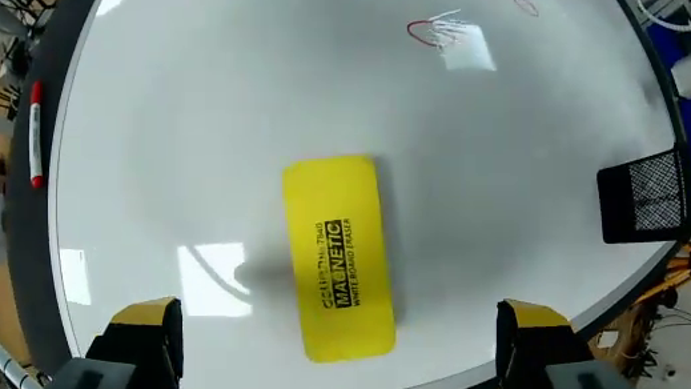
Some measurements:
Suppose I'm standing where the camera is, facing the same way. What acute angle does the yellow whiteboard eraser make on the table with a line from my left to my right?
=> ~83°
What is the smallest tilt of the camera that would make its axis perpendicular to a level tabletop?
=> ~8°
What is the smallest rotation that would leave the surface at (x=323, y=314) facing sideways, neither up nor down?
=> ~88°
